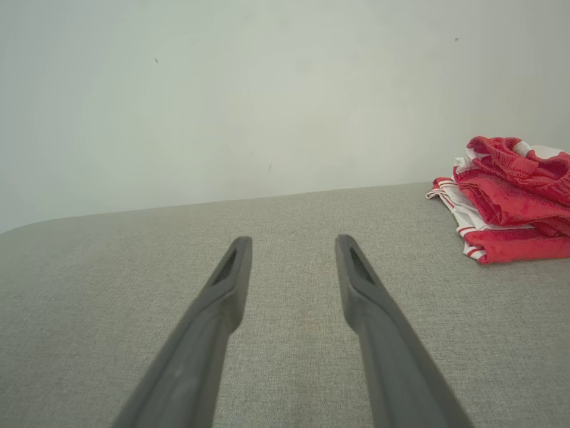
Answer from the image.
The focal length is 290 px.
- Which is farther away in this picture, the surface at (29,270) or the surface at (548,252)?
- The surface at (29,270).
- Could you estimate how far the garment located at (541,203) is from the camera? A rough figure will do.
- 25cm.
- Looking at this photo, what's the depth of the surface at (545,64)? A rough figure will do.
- 49cm.
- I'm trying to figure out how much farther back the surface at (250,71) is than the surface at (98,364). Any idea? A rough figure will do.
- 33cm.
